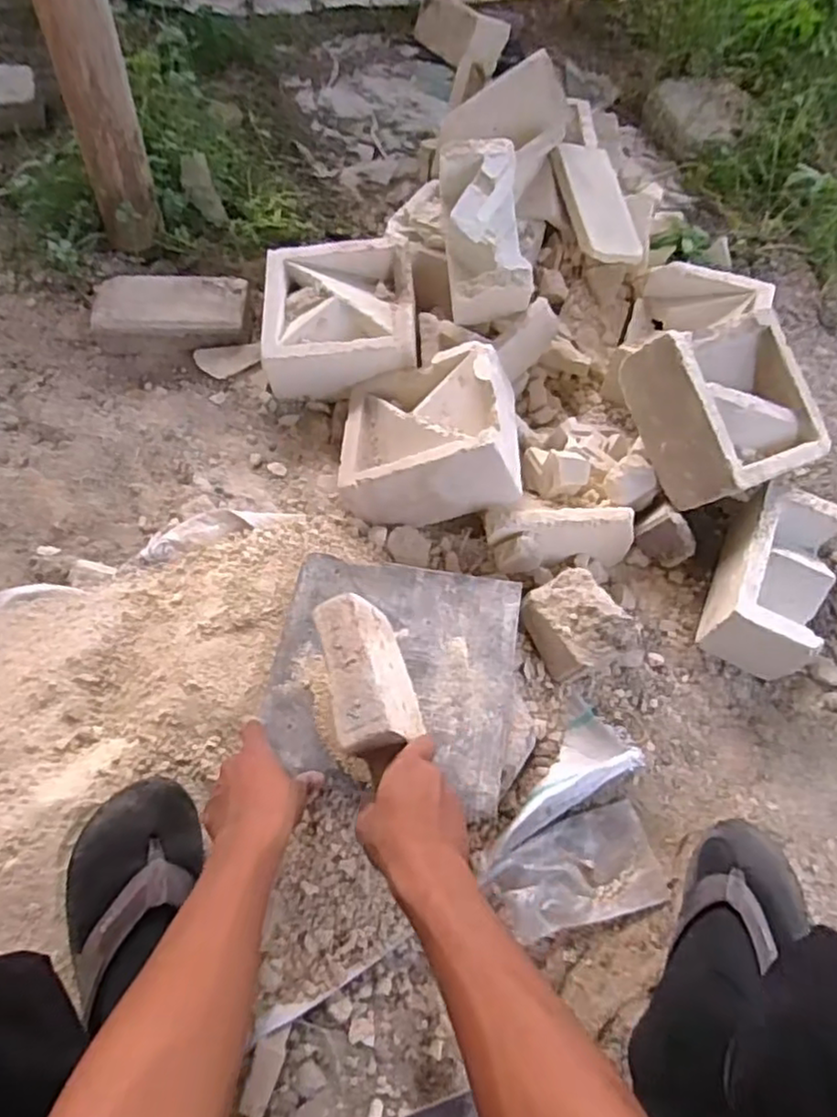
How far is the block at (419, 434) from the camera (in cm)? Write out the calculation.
Opposite edges: (439, 353), (438, 523)
Actual size: about 21.6 cm
Apparent size = sqrt((439 - 438)^2 + (523 - 353)^2) = 170 px
Focal length: about 690 px
Depth = focal length * actual size / apparent size = 690 * 21.6 / 170 = 87.7 cm
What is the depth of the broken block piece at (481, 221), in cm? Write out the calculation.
Opposite edges: (476, 140), (495, 321)
Actual size: about 24.3 cm
Apparent size = sqrt((495 - 476)^2 + (321 - 140)^2) = 182 px
Depth = focal length * actual size / apparent size = 690 * 24.3 / 182 = 92.1 cm
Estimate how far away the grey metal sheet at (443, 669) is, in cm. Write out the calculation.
Opposite edges: (271, 669), (515, 703)
Actual size: about 25.4 cm
Apparent size = sqrt((515 - 271)^2 + (703 - 669)^2) = 246 px
Depth = focal length * actual size / apparent size = 690 * 25.4 / 246 = 71.2 cm
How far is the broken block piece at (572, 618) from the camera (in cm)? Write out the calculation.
Opposite edges: (555, 576), (606, 669)
Actual size: about 11.6 cm
Apparent size = sqrt((606 - 555)^2 + (669 - 576)^2) = 106 px
Depth = focal length * actual size / apparent size = 690 * 11.6 / 106 = 75.5 cm
